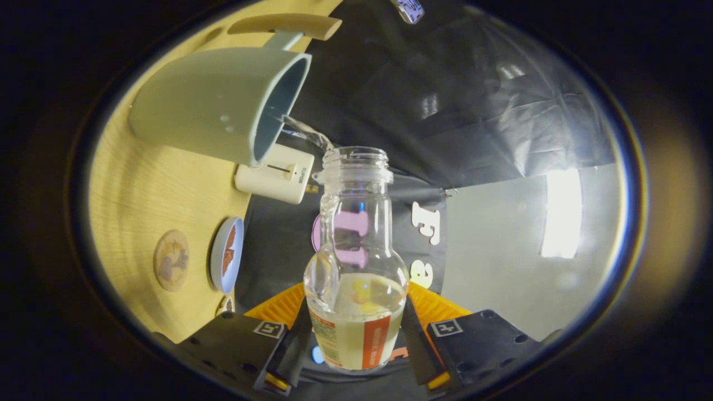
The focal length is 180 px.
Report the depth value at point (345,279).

8.6 cm

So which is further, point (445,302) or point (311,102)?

point (311,102)

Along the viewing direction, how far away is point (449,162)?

125.5 cm

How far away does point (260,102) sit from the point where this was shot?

6.9 cm

